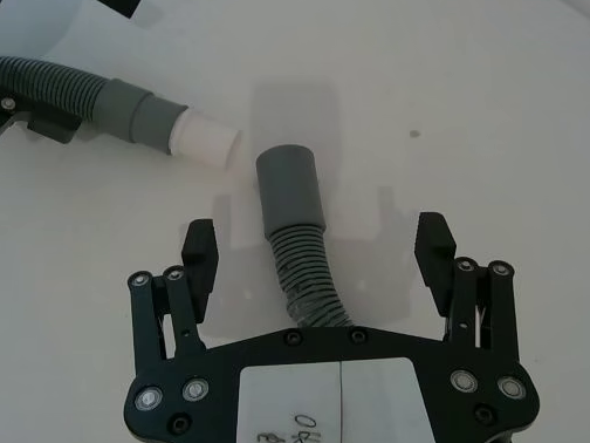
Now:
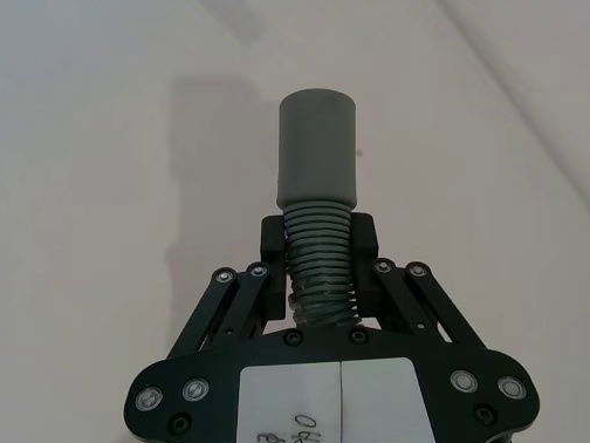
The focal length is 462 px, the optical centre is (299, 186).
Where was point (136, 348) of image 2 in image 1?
out of view
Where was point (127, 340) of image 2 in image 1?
hidden
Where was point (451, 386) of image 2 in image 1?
on the gripper
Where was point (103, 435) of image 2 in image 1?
out of view
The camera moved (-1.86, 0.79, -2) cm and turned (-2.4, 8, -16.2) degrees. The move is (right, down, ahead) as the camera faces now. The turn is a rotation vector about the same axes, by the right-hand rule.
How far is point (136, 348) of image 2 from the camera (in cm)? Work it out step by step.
Match in image 1: out of view, so can't triangulate
Depth ≈ 18.8 cm
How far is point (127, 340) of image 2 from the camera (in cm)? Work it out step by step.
Match in image 1: hidden, so can't triangulate
Depth ≈ 18.9 cm
